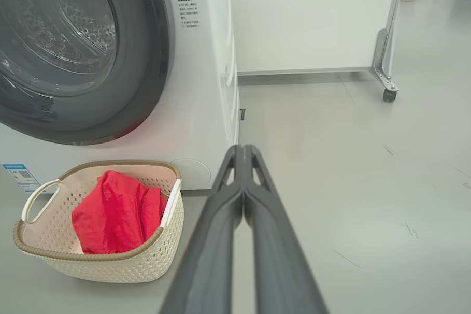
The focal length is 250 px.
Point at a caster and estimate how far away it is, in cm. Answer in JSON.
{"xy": [387, 94], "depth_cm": 98.1}
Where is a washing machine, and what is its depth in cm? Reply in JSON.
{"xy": [207, 72], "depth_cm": 47.3}
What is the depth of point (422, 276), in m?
0.483
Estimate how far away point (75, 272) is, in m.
0.489
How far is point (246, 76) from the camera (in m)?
1.289
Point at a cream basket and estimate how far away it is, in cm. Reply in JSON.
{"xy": [108, 265], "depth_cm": 45.3}
